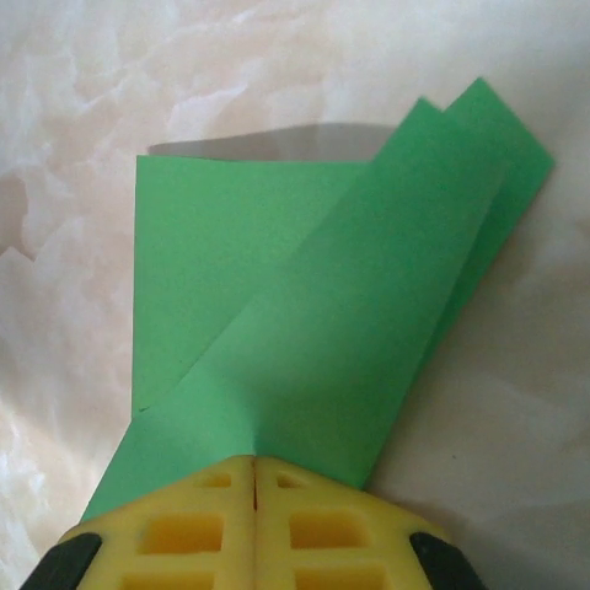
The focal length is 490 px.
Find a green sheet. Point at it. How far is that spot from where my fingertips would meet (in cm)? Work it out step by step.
Where the fingertips would meet: pixel (254, 482), depth ≈ 9.3 cm
Green sheet: pixel (301, 285), depth ≈ 8.0 cm
Ahead = object depth - fingertip depth = 8.0 - 9.3 = -1.3 cm
Right of the fingertips ≈ 0.8 cm
Down from the fingertips ≈ -3.8 cm
Total distance = √(ahead² + right² + down²) = √((-1.3)² + 0.8² + (-3.8)²) = 4.1 cm
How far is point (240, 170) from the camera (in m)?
0.09
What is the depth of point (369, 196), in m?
0.07
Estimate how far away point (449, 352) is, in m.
0.07
